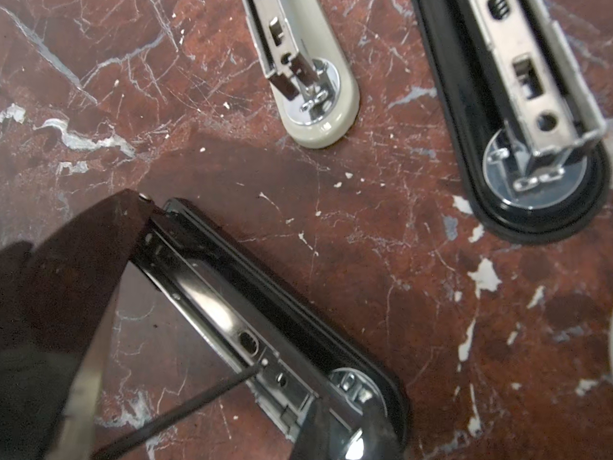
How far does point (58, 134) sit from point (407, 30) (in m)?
0.25

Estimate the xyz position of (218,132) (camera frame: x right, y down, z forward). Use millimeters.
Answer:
(-46, -49, 179)

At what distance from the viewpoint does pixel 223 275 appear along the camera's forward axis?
0.450ft

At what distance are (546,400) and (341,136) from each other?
0.387 ft

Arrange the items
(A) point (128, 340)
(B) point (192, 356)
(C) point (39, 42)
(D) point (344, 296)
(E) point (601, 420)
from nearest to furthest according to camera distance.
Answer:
(E) point (601, 420) < (D) point (344, 296) < (B) point (192, 356) < (A) point (128, 340) < (C) point (39, 42)

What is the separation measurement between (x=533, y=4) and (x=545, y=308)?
0.09m

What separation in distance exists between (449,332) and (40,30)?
376 millimetres

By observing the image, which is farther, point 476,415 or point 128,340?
point 128,340

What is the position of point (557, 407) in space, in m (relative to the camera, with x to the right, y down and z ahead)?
(0.079, 0.052, 0.092)

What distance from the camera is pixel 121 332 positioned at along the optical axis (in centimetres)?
19.4

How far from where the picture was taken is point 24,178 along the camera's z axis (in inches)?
10.67

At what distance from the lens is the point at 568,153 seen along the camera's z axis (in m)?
0.07

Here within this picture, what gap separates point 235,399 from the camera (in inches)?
5.94

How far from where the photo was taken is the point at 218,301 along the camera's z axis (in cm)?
12.9

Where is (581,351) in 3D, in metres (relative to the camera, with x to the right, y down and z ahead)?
(0.086, 0.035, 0.091)

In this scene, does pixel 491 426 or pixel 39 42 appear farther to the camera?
pixel 39 42

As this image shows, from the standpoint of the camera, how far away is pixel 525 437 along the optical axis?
0.313ft

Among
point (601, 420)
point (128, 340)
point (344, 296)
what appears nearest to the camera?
point (601, 420)

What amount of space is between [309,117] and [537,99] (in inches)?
3.43

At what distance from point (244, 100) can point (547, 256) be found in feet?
0.50

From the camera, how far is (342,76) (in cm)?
13.7

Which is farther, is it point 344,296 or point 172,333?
point 172,333

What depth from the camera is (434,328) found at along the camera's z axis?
113mm
